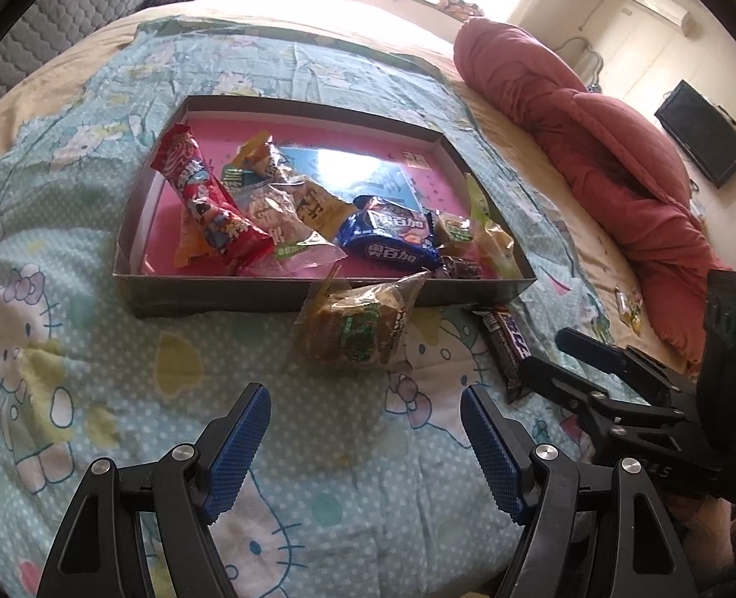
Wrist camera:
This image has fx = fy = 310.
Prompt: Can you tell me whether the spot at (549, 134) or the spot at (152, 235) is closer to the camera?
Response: the spot at (152, 235)

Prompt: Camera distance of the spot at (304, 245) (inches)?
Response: about 6.8 inches

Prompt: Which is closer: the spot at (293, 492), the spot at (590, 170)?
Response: the spot at (293, 492)

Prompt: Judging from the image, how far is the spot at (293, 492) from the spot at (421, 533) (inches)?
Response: about 2.8 inches

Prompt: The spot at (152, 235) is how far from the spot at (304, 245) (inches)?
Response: about 4.1 inches

